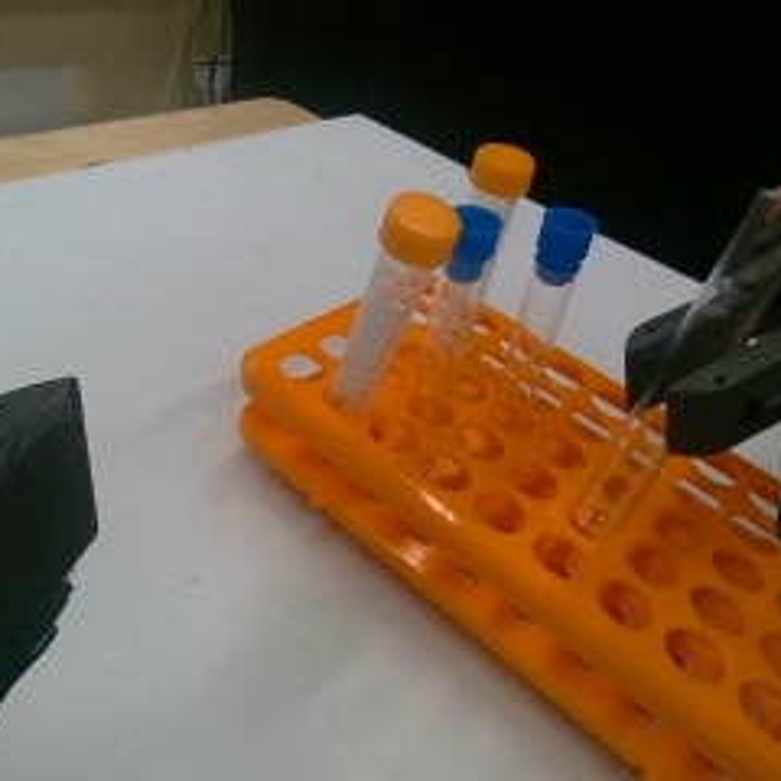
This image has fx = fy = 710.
If a zoomed-in crop is centered on the orange cap seen at (421, 226) and I want it on the blue cap seen at (571, 229) instead, which way do I slide the crop, right or left?

right

Suppose the image is cut in two down the middle and only the left piece is saved. Is the blue cap seen at (571, 229) in the saved piece?

no

